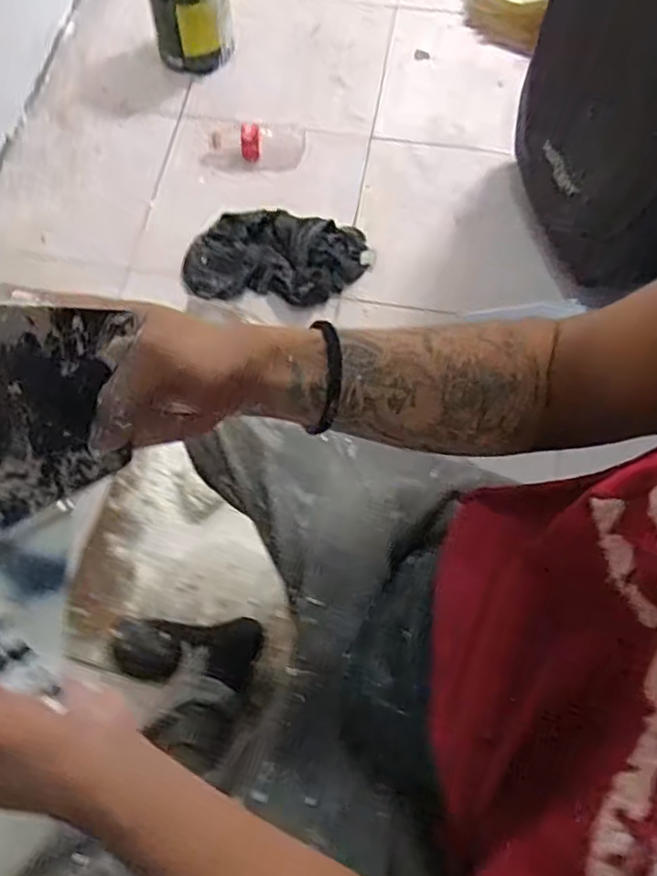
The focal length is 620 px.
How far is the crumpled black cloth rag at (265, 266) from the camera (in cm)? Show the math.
Edges: (186, 250), (370, 266)
Real size ≈ 33.8 cm
Size in the image = √((370 - 186)² + (266 - 250)²) = 185 px
Distance from the camera = focal length × real size / size in the image = 620 × 33.8 / 185 = 113.3 cm
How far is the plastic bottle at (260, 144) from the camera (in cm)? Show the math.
Edges: (207, 144), (305, 148)
Real size ≈ 20.0 cm
Size in the image = √((305 - 207)² + (148 - 144)²) = 98 px
Distance from the camera = focal length × real size / size in the image = 620 × 20.0 / 98 = 126.5 cm
